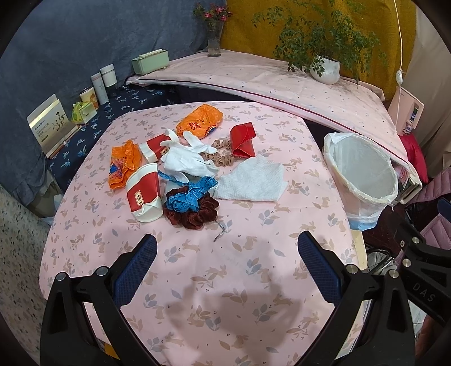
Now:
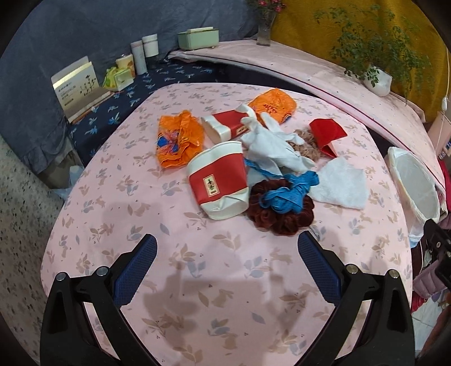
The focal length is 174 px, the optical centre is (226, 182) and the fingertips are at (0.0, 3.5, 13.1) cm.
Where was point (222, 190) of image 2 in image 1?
[144, 201]
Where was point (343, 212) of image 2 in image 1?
[254, 205]
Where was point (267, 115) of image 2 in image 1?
[188, 133]
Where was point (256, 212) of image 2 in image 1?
[168, 214]
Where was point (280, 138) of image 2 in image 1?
[192, 152]
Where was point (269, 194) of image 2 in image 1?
[169, 199]
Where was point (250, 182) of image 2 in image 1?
[169, 192]
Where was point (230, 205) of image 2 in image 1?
[147, 211]
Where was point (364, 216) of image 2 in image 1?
[280, 207]
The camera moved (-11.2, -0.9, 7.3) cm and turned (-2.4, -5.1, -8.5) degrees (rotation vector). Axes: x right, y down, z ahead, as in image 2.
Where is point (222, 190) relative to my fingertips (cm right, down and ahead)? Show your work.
Match in image 1: (144, 201)
Lens distortion: too large to triangulate
Depth by eye ~ 21.6 cm
Right of the camera = (x - centre x) * depth / focal length = (222 - 226) * 21.6 / 174 = -0.5 cm
Down from the camera = (y - centre y) * depth / focal length = (190 - 182) * 21.6 / 174 = 1.0 cm
From the fingertips = (right, down, depth) - fingertips = (-0.5, 1.0, 21.6) - (0.0, 3.5, 13.1) = (-0.5, -2.5, 8.5) cm
Would closing now pinch that exact spot? no
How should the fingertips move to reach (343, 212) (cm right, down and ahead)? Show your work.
Match in image 1: (254, 205)
Lens distortion: too large to triangulate
Depth by eye ~ 22.1 cm
Right of the camera ~ 18.2 cm
Down from the camera ~ 4.6 cm
From the fingertips = (right, down, depth) - fingertips = (18.2, 4.6, 22.1) - (0.0, 3.5, 13.1) = (18.2, 1.1, 9.0) cm
Would closing now pinch that exact spot? no
